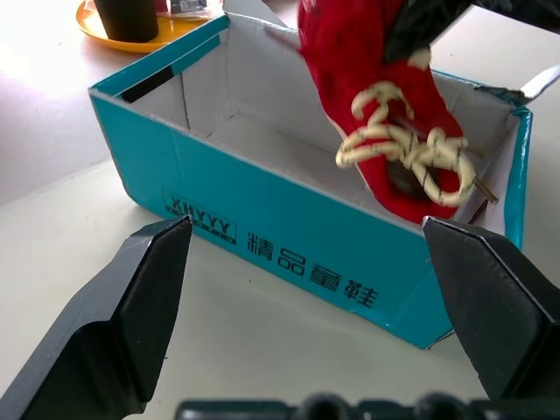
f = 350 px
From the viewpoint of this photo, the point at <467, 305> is 3.1 in away.
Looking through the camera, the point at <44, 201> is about 9.3 in away.
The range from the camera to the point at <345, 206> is 5.6 in.
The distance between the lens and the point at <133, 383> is 2.6 in.
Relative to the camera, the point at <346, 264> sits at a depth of 6.7 in.
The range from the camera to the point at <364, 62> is 7.1 in.
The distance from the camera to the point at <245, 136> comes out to 11.7 in.
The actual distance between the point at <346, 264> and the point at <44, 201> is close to 8.2 in.
